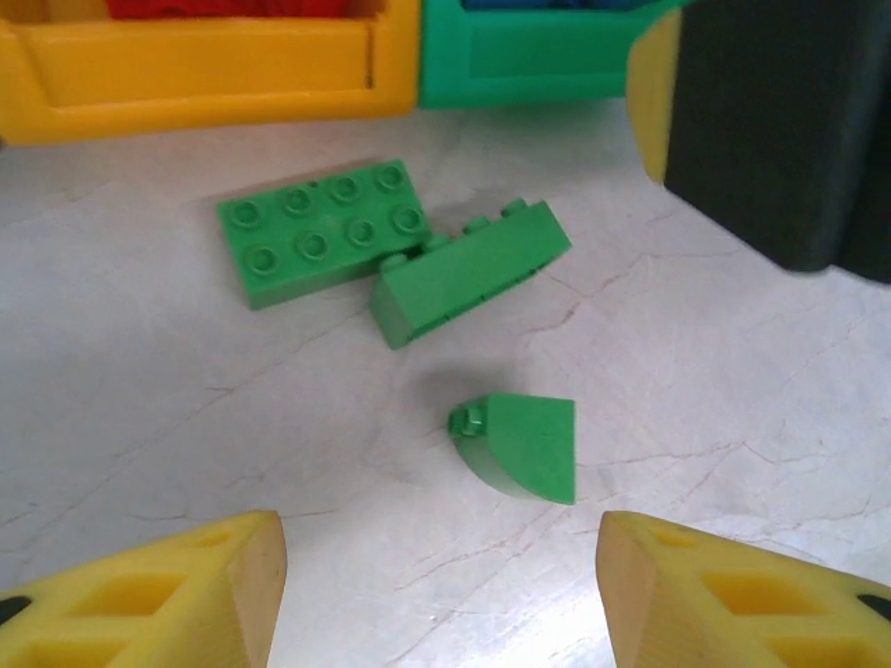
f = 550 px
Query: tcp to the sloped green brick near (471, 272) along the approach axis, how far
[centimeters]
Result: Measured along the approach axis, the fingertips are short of the sloped green brick near (471, 272) by 9.4 centimeters.
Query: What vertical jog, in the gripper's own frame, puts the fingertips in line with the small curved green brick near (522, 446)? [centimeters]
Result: The TCP, moving up or down in gripper coordinates to center on the small curved green brick near (522, 446), needs to go 2.8 centimeters down.
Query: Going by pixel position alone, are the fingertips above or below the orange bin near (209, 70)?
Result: The fingertips appear below the orange bin near (209, 70) in the image.
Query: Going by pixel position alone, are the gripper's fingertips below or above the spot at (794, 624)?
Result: In the picture, the gripper's fingertips are above the spot at (794, 624).
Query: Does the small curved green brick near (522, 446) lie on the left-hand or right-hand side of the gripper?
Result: The lateral correction needed for the small curved green brick near (522, 446) is to the right.
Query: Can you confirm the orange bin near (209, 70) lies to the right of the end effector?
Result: No
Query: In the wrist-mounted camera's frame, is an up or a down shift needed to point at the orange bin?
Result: In image space, the end effector points at the orange bin after moving up.
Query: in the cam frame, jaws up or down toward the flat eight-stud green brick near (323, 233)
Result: To face the flat eight-stud green brick near (323, 233) head-on, the arm should shift in its camera frame up.
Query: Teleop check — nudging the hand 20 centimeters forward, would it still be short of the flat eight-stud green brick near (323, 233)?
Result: No
